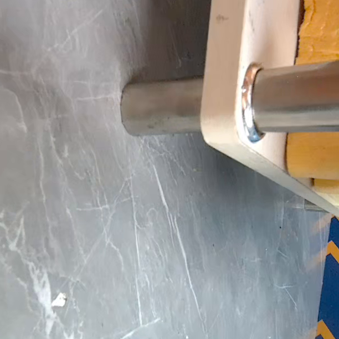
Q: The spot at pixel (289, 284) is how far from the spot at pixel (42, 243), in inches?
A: Approximately 17.7 in.
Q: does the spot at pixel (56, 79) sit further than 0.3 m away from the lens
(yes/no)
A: No.
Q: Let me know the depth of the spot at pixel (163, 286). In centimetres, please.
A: Approximately 23.1 cm.
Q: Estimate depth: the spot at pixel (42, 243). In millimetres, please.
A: Approximately 148 mm.
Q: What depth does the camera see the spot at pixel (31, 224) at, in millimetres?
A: Approximately 143 mm.
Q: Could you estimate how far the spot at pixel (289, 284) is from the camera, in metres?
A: Approximately 0.524 m.
